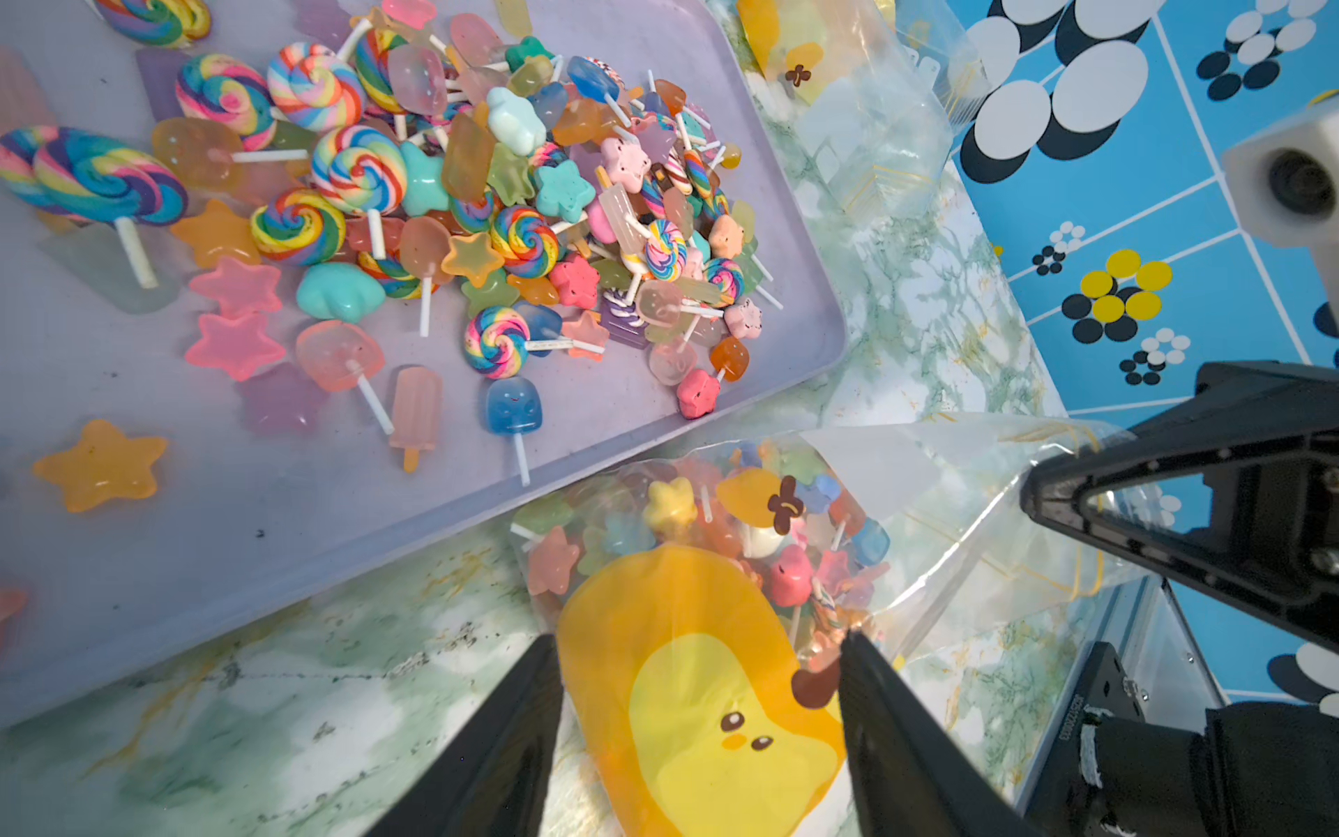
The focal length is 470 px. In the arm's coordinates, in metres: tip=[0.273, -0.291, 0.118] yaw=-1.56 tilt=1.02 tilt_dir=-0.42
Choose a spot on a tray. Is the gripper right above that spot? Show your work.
Tray: pixel (267, 518)
Going straight down, the gripper lands at: (533, 637)
Error right in the picture ≈ -0.086 m
Error up in the picture ≈ 0.032 m
Picture right, in the arm's axes = (cos(yaw), sin(yaw)) = (cos(-1.56), sin(-1.56)) = (0.011, -1.000)
Picture up, in the arm's axes = (-sin(yaw), cos(yaw)) = (1.000, 0.011)
Move = error right * picture right + error up * picture up = -0.086 * (0.011, -1.000) + 0.032 * (1.000, 0.011) = (0.031, 0.086) m
Target = tip + move = (0.273, -0.291) + (0.031, 0.086) = (0.304, -0.205) m
Length of the move = sqrt(0.031^2 + 0.086^2) = 0.091 m
Lined up (within 0.02 m)? 0.091 >= 0.02, so no
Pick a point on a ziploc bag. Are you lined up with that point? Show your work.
Ziploc bag: pixel (704, 568)
Going straight down, the gripper lands at: (533, 637)
Error right in the picture ≈ 0.032 m
Error up in the picture ≈ 0.020 m
Picture right, in the arm's axes = (cos(yaw), sin(yaw)) = (cos(-1.56), sin(-1.56)) = (0.011, -1.000)
Picture up, in the arm's axes = (-sin(yaw), cos(yaw)) = (1.000, 0.011)
Move = error right * picture right + error up * picture up = 0.032 * (0.011, -1.000) + 0.020 * (1.000, 0.011) = (0.020, -0.032) m
Target = tip + move = (0.273, -0.291) + (0.020, -0.032) = (0.293, -0.323) m
Length of the move = sqrt(0.020^2 + (-0.032)^2) = 0.038 m
Lined up (within 0.02 m)? 0.038 >= 0.02, so no
